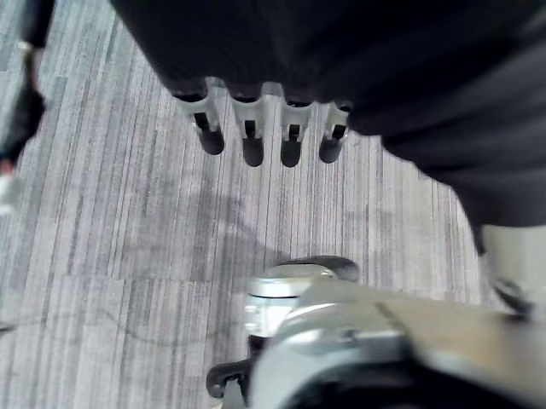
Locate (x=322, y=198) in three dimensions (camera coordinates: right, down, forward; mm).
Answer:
(106, -54, 659)

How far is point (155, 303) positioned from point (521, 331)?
59.5 centimetres

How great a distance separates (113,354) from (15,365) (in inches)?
7.20

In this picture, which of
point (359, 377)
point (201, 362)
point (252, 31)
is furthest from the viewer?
point (201, 362)

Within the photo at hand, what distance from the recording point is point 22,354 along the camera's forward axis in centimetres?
52.9

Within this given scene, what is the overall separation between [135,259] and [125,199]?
5.35 inches

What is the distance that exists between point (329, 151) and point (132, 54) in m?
0.707

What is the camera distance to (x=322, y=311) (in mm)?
200

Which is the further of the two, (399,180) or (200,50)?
(399,180)

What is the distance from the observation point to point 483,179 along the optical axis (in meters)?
0.094

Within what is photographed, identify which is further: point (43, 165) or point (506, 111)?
point (43, 165)

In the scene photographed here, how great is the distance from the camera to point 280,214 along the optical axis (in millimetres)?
640

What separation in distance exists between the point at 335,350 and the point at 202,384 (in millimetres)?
501

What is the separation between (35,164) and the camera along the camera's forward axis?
1.926ft

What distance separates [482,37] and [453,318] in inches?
6.22

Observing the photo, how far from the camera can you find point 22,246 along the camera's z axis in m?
0.558

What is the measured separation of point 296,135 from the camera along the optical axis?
151 mm

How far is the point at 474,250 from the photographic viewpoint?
683 millimetres

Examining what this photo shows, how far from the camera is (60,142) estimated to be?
604 millimetres

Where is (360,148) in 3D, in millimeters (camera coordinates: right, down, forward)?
(206, -186, 689)

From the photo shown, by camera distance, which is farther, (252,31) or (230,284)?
(230,284)

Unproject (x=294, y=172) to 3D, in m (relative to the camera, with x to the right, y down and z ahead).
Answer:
(0.036, -0.119, 0.660)

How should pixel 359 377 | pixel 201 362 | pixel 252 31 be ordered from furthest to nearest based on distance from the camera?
pixel 201 362 → pixel 359 377 → pixel 252 31
